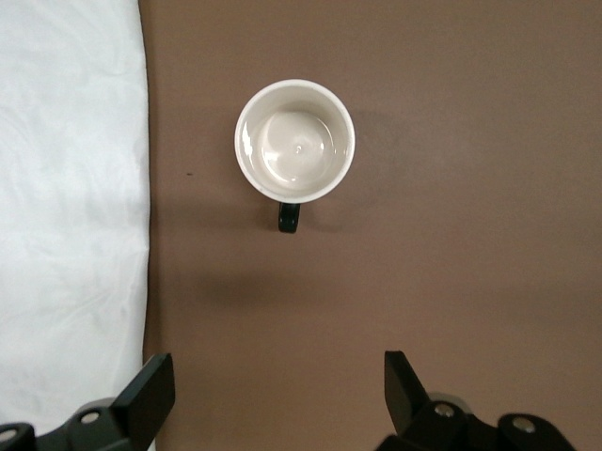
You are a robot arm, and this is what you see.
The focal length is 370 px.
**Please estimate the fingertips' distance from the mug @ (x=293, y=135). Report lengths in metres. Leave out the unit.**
0.248

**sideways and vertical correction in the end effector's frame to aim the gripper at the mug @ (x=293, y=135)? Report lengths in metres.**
0.004 to the right; 0.126 up

